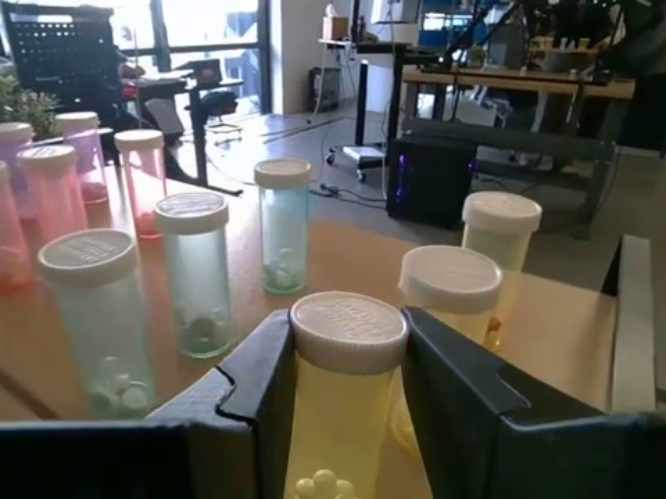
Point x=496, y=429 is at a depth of 6 cm.
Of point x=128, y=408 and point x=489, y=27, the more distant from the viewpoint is point x=489, y=27.
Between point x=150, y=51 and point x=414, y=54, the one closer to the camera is point x=414, y=54.
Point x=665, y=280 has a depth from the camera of 229 cm.
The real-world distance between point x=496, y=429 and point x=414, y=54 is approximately 338 cm.
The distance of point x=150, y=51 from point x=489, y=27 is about 279 cm.
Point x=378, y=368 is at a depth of 9 cm.
